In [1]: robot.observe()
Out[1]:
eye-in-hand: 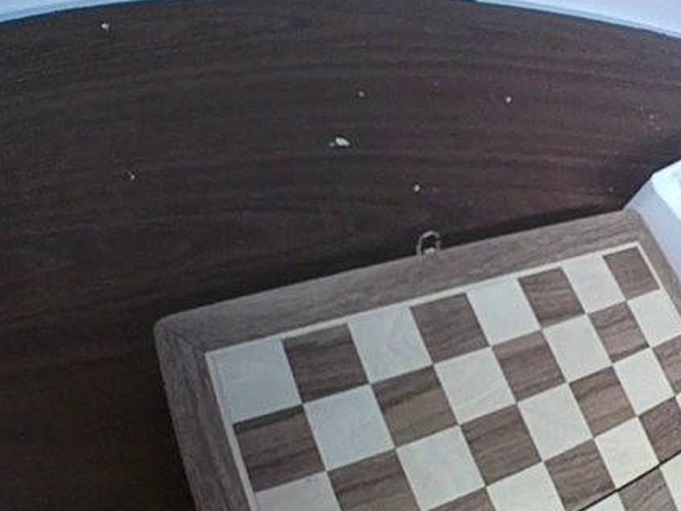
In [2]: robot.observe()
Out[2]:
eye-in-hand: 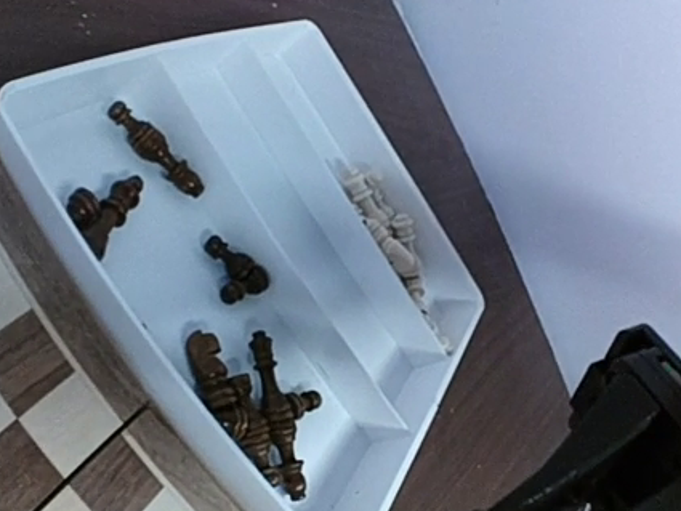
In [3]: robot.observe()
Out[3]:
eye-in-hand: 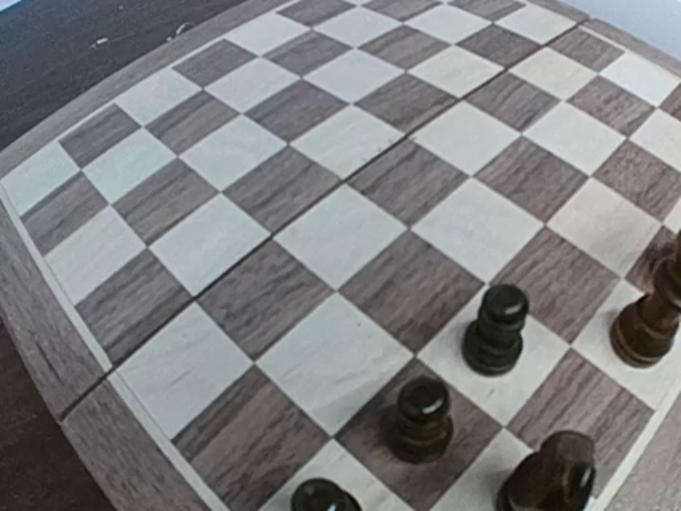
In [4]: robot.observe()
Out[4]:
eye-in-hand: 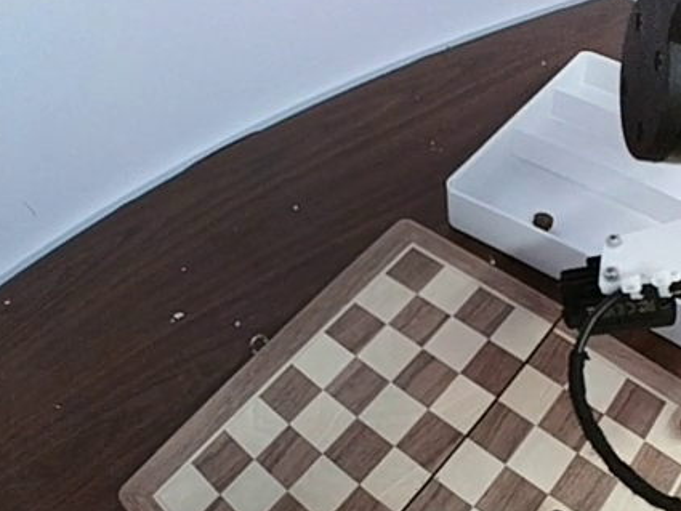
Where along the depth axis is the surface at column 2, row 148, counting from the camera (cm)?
45.5 centimetres
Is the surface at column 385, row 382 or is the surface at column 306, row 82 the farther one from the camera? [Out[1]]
the surface at column 306, row 82
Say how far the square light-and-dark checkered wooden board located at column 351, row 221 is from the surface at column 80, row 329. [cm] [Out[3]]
9.1 centimetres
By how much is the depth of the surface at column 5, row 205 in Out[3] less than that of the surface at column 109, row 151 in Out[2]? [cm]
7.0 centimetres
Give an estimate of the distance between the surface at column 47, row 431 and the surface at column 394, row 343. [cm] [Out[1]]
17.0 centimetres
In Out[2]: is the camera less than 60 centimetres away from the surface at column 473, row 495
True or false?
true
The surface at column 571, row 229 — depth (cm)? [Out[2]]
63.9 centimetres
